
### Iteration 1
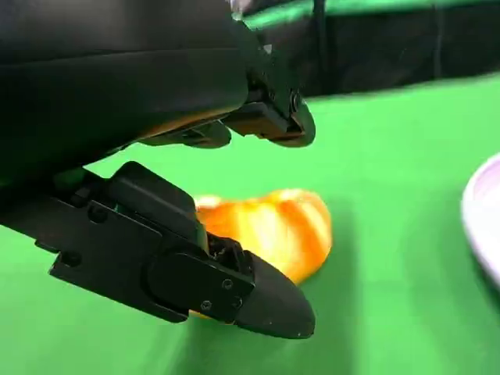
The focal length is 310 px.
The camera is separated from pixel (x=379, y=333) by five inches.

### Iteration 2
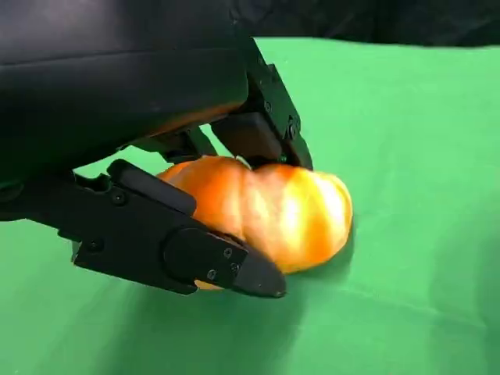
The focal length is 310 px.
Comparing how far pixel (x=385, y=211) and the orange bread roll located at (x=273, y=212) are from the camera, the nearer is the orange bread roll located at (x=273, y=212).
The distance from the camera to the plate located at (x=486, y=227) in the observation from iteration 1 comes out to six inches.
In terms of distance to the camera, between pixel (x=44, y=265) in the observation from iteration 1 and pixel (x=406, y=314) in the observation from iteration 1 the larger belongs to pixel (x=44, y=265) in the observation from iteration 1.
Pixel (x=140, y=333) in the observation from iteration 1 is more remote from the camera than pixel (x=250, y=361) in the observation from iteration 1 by one inch.
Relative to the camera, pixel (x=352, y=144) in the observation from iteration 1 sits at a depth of twelve inches.
